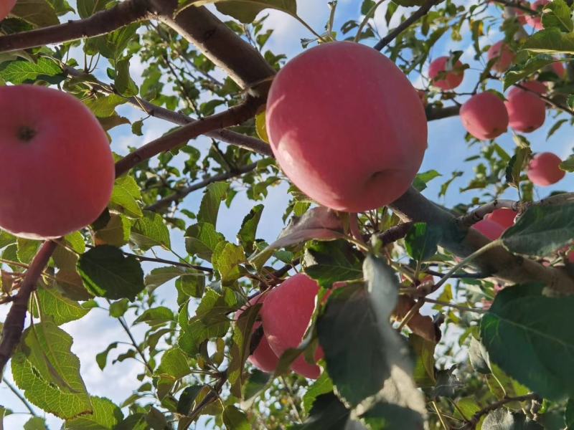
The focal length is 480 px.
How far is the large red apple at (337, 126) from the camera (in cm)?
22.1
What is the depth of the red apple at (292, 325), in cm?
31.7
